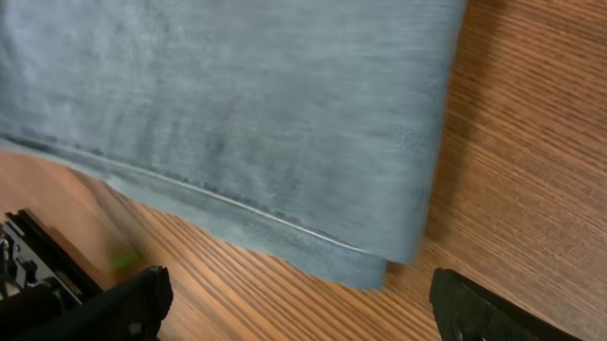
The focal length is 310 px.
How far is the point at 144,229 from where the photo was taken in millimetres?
310

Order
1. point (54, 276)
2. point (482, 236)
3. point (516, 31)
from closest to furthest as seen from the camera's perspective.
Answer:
point (516, 31), point (482, 236), point (54, 276)

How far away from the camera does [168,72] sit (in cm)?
26.6

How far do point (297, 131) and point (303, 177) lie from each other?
0.034m

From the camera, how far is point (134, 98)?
0.946ft

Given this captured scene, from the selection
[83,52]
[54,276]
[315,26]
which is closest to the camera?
[315,26]

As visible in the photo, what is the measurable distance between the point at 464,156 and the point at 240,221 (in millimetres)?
173

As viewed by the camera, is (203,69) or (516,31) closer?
(516,31)

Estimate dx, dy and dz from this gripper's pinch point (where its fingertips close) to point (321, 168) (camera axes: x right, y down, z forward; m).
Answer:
(0.015, -0.036, 0.126)

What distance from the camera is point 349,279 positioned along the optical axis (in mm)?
225

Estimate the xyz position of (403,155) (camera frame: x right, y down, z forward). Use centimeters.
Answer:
(6.6, -0.9, 19.7)

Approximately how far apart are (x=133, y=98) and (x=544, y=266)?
342mm

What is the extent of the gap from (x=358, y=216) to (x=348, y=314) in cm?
7.8

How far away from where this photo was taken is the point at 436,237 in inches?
7.70

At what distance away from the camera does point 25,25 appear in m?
0.342

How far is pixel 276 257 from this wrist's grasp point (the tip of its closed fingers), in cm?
15.9

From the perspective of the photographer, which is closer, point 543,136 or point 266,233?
point 543,136

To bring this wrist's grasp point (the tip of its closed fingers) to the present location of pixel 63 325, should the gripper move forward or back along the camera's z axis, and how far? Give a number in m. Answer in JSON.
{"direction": "back", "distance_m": 0.037}

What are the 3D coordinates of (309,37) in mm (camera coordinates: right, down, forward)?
(6, -91, 211)

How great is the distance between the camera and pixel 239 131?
245 mm

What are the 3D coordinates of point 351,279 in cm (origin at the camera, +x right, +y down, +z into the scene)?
(3.7, 8.1, 22.4)

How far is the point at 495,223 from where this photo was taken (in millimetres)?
181

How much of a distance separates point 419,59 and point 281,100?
0.318 ft

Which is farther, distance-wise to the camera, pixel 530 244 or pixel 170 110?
pixel 170 110

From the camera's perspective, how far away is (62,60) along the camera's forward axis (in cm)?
32.5

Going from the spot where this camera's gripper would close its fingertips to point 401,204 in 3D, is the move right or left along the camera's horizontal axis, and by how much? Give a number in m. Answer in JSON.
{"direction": "right", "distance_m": 0.066}

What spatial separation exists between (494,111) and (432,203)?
64 mm
